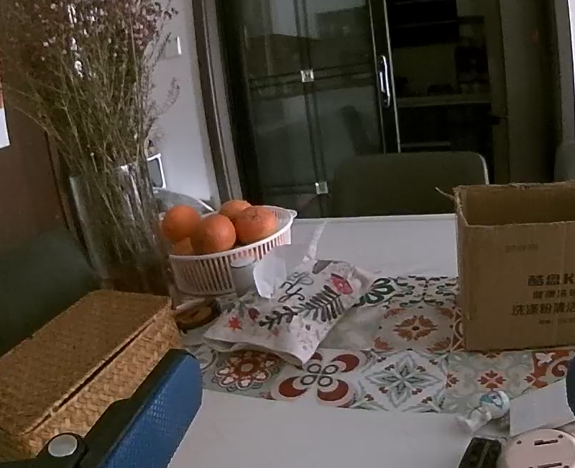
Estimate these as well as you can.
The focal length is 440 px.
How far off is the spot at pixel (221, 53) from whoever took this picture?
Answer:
Around 191.9 centimeters
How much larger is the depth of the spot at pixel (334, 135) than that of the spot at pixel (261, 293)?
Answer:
Around 138.3 centimeters
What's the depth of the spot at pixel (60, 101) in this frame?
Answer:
Around 49.0 centimeters
